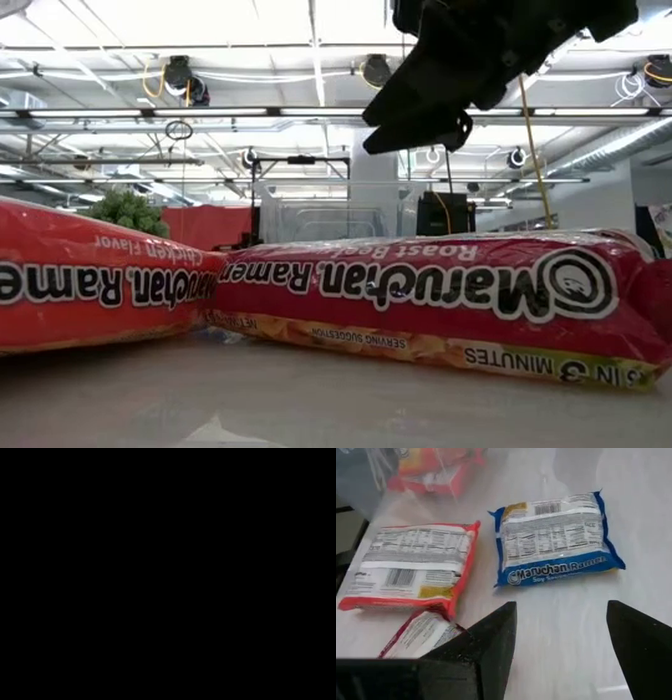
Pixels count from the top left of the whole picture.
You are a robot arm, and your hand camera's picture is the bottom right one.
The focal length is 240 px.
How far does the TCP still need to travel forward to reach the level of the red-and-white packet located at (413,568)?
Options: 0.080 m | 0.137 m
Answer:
0.137 m
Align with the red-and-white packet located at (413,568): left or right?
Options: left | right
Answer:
left
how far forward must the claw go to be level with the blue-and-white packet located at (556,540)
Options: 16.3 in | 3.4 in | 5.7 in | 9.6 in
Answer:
5.7 in
